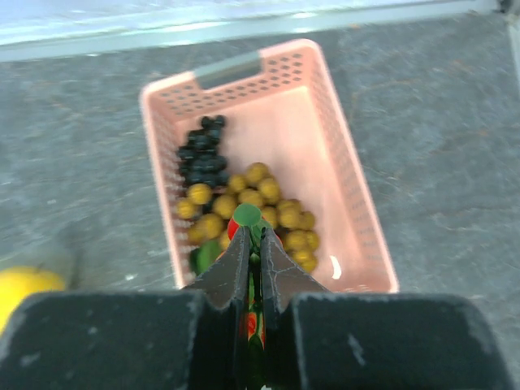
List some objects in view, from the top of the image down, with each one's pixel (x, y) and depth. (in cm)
1. pink plastic basket: [282, 108], 42.9 cm
2. yellow round fruit: [256, 172], 33.8 cm
3. yellow round fruit: [237, 183], 35.1 cm
4. yellow round fruit: [269, 188], 32.7 cm
5. yellow round fruit: [201, 193], 32.0 cm
6. yellow round fruit: [252, 197], 32.9 cm
7. yellow round fruit: [225, 205], 34.3 cm
8. yellow object: [187, 210], 32.5 cm
9. yellow round fruit: [269, 214], 33.5 cm
10. yellow round fruit: [288, 217], 32.7 cm
11. yellow object: [307, 219], 35.1 cm
12. yellow round fruit: [212, 225], 33.5 cm
13. yellow round fruit: [195, 234], 35.7 cm
14. yellow round fruit: [313, 240], 35.2 cm
15. yellow round fruit: [296, 240], 33.0 cm
16. yellow object: [17, 283], 33.9 cm

